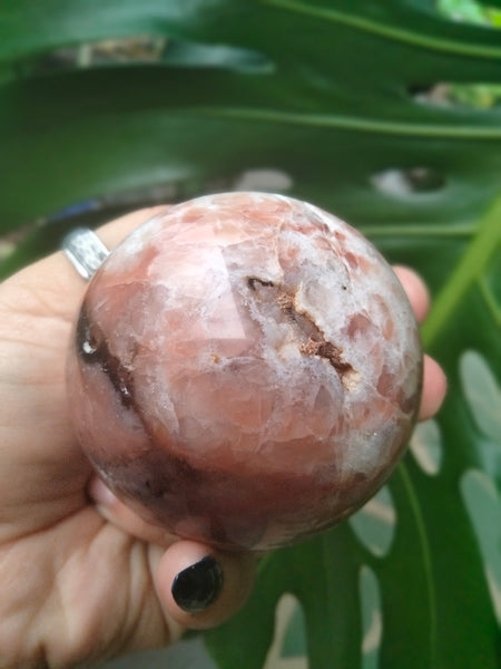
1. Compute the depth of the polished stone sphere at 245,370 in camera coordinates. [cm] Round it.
~20 cm
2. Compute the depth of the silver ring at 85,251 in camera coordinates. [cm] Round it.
~26 cm
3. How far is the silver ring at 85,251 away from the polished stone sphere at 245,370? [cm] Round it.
~8 cm
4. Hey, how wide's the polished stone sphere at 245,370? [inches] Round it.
~3 in
